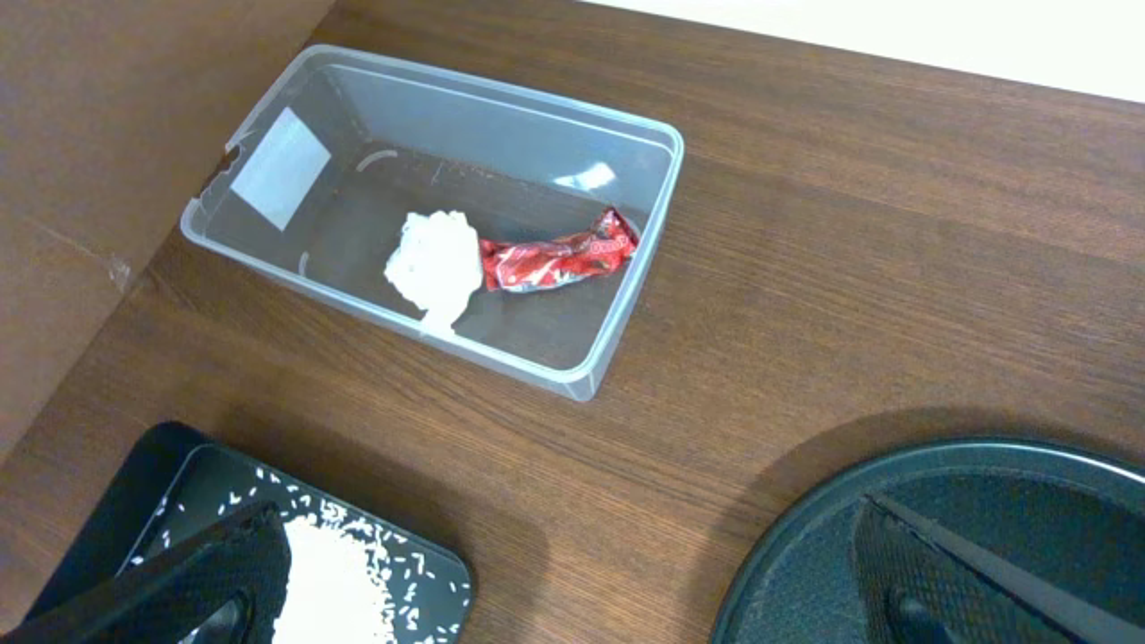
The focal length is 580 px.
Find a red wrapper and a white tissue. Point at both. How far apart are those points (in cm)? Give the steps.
Red wrapper: at (539, 265), depth ~ 43.2 cm
White tissue: at (435, 276), depth ~ 44.3 cm
Difference in the image plane ~ 8.0 cm
Depth difference = 44.3 - 43.2 = 1.1 cm
Total distance = sqrt(difference in the image plane**2 + depth difference**2) = sqrt(8.0**2 + 1.1**2) = 8.1 cm
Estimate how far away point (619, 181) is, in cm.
44.3
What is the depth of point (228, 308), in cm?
48.8
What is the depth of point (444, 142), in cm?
49.5
